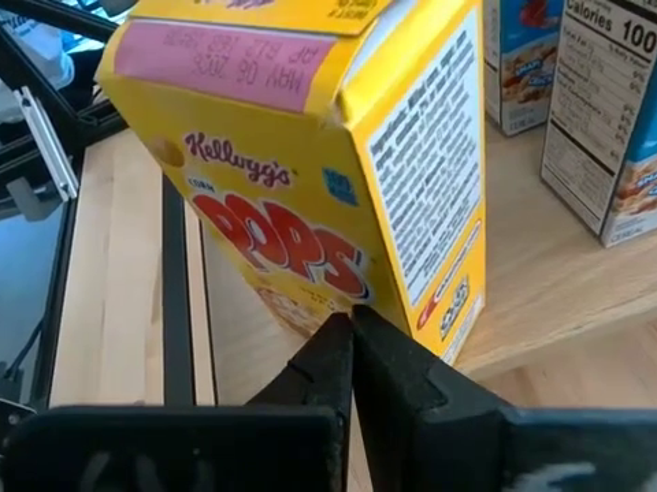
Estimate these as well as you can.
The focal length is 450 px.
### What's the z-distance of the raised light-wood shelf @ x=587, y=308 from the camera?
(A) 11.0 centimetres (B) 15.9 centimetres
(B)

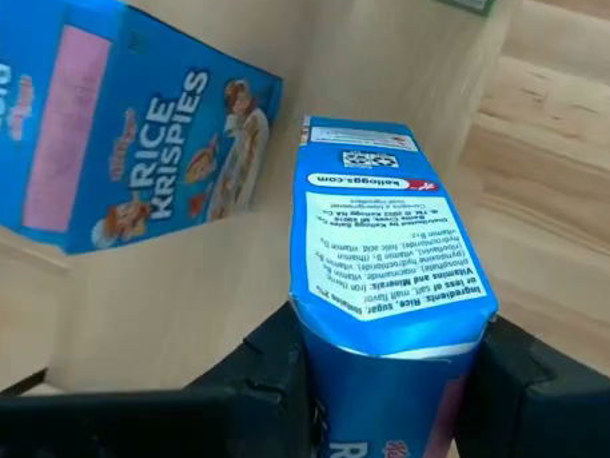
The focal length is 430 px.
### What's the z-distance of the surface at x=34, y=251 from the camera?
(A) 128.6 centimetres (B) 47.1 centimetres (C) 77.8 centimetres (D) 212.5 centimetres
(B)

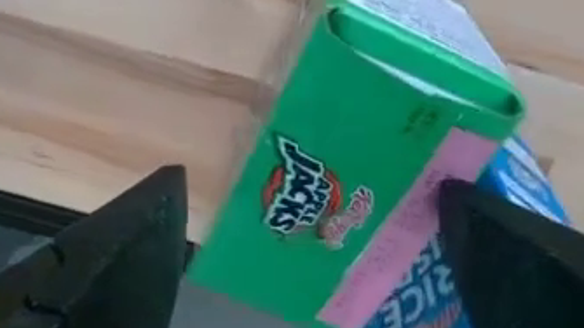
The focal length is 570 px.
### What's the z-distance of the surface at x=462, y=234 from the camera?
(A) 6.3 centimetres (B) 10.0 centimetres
(B)

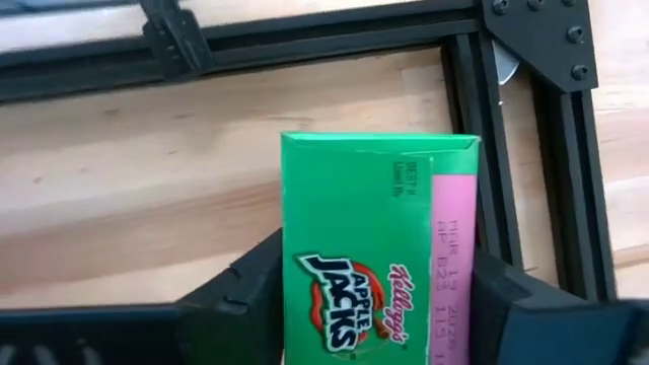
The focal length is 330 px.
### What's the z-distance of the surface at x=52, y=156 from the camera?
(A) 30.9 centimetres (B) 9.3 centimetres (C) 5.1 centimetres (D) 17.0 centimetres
(D)

